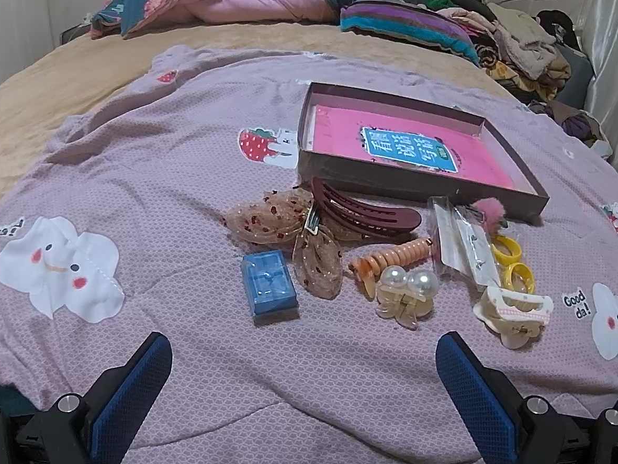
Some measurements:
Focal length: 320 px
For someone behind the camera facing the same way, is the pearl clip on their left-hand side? No.
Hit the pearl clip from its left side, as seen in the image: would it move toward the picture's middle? No.
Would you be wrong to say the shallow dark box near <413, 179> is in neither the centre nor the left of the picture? No.
